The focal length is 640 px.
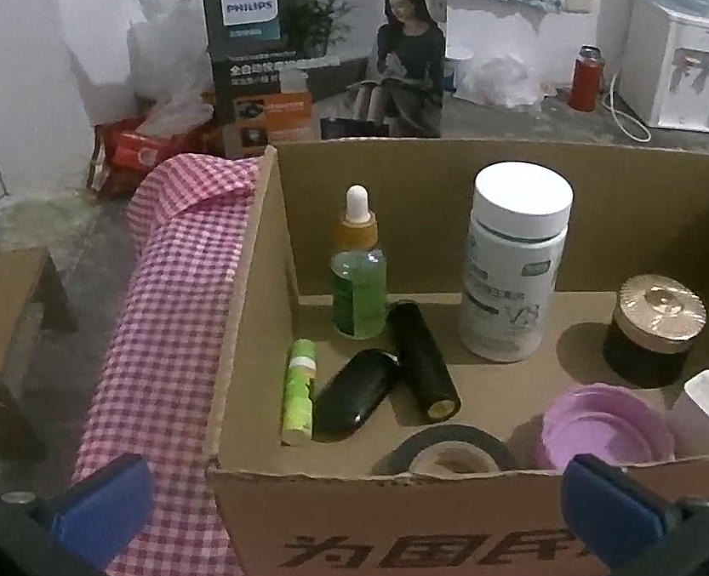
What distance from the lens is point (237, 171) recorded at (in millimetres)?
508

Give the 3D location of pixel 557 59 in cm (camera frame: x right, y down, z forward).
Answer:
(61.5, -69.9, 178.5)

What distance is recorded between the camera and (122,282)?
46.41 inches

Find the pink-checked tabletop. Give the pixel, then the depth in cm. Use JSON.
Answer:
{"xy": [165, 379], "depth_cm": 37.0}

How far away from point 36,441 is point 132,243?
20.78 inches

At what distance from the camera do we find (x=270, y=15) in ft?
3.499

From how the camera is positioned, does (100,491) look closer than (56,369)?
Yes

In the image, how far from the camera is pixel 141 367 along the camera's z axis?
0.376 meters

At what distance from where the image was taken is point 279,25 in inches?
42.63

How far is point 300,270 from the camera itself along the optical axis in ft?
1.336

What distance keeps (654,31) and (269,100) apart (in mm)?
1129

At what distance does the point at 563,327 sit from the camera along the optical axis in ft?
1.304

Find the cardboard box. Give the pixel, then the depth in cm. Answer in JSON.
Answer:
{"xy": [650, 191], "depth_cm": 37.2}

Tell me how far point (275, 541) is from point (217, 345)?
0.186 m

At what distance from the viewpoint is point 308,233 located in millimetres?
391

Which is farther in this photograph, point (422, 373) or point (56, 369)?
point (56, 369)

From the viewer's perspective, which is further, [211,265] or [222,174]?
[222,174]

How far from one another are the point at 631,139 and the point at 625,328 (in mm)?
1462

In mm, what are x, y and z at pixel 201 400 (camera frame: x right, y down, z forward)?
(-89, 65, 359)
